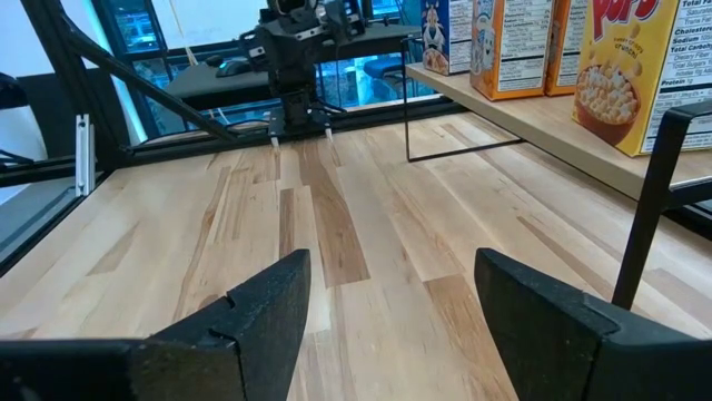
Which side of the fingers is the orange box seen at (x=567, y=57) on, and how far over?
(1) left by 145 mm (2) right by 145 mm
(2)
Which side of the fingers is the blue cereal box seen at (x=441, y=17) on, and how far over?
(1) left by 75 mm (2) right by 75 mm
(2)
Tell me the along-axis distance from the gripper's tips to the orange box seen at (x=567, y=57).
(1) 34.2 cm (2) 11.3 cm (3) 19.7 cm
(3)
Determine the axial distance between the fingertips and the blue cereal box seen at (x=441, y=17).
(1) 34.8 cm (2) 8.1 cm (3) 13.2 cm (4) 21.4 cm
(1)
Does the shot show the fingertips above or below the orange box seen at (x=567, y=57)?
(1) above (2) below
(2)
